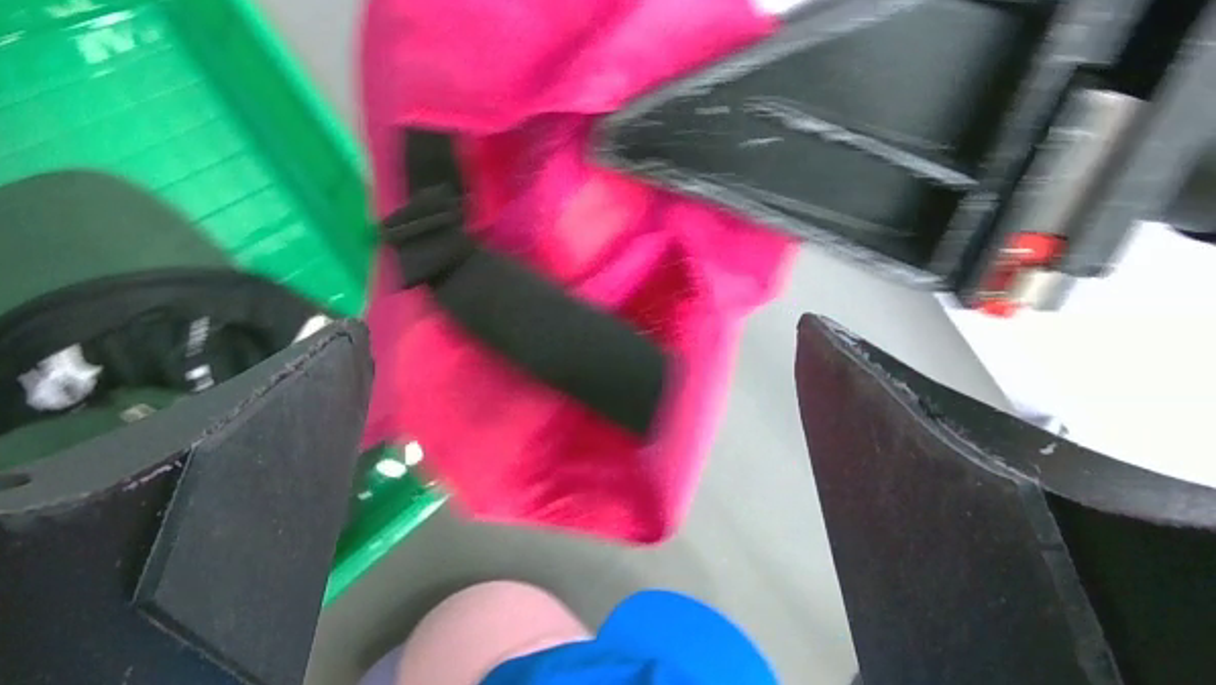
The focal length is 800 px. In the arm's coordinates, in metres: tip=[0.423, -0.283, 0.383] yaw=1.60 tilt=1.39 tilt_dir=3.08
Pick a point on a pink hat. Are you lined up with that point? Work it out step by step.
Pink hat: at (473, 630)
Where the gripper would land if lowered vertically: (568, 344)
Gap right in the picture ≈ 0.088 m (measured parallel to the ground, though from here the point appears left of the landing spot)
Gap up in the picture ≈ -0.041 m
Picture right, in the arm's axes = (cos(yaw), sin(yaw)) = (cos(1.60), sin(1.60)) = (-0.029, 1.000)
Picture up, in the arm's axes = (-sin(yaw), cos(yaw)) = (-1.000, -0.029)
Move = gap right × picture right + gap up × picture up = 0.088 × (-0.029, 1.000) + (-0.041) × (-1.000, -0.029) = (0.038, 0.089) m
New position = tip + move = (0.423, -0.283) + (0.038, 0.089) = (0.461, -0.194) m
Distance to move = √(0.038² + 0.089²) = 0.097 m
Lined up (within 0.02 m)? 0.097 ≥ 0.02, so no
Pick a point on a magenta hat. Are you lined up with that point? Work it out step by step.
Magenta hat: at (544, 151)
Where the gripper would land if lowered vertically: (568, 344)
Gap right in the picture ≈ -0.005 m
Gap up in the picture ≈ 0.046 m
Picture right, in the arm's axes = (cos(yaw), sin(yaw)) = (cos(1.60), sin(1.60)) = (-0.029, 1.000)
Picture up, in the arm's axes = (-sin(yaw), cos(yaw)) = (-1.000, -0.029)
Move = gap right × picture right + gap up × picture up = -0.005 × (-0.029, 1.000) + 0.046 × (-1.000, -0.029) = (-0.046, -0.006) m
New position = tip + move = (0.423, -0.283) + (-0.046, -0.006) = (0.377, -0.289) m
Distance to move = √((-0.046)² + (-0.006)²) = 0.046 m
Lined up (within 0.02 m)? 0.046 ≥ 0.02, so no
